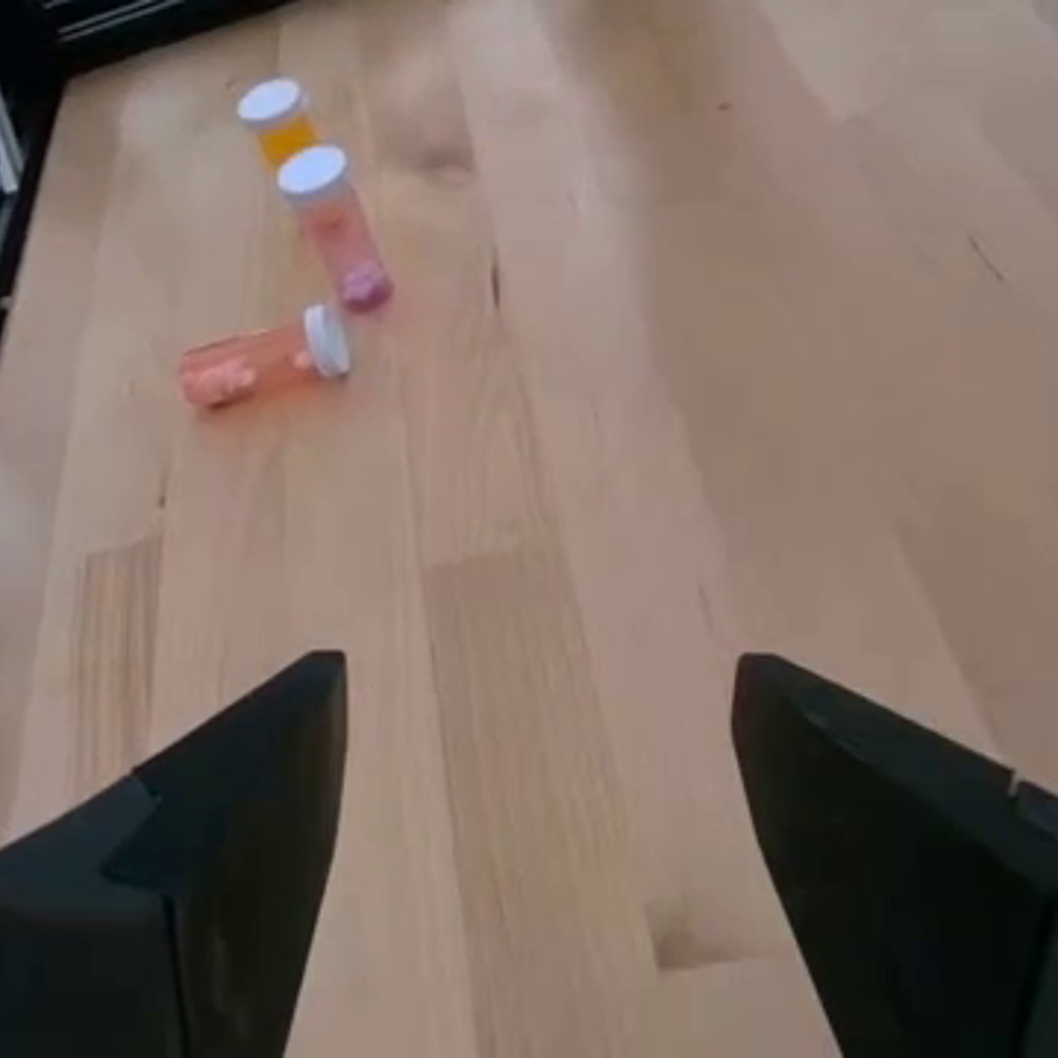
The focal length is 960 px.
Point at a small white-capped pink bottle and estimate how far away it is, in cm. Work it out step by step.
Position in the image: (312, 177)
Opposite edges: (304, 150), (363, 309)
Size in pixels = √((363 − 304)² + (309 − 150)²) = 170 px
Real size ≈ 6.4 cm
Depth = focal length × real size / size in pixels = 960 × 6.4 / 170 = 36.1 cm
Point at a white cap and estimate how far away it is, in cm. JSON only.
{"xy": [274, 101], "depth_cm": 37.7}
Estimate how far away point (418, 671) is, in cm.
28.9
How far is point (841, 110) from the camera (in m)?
0.381
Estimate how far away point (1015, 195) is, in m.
0.333
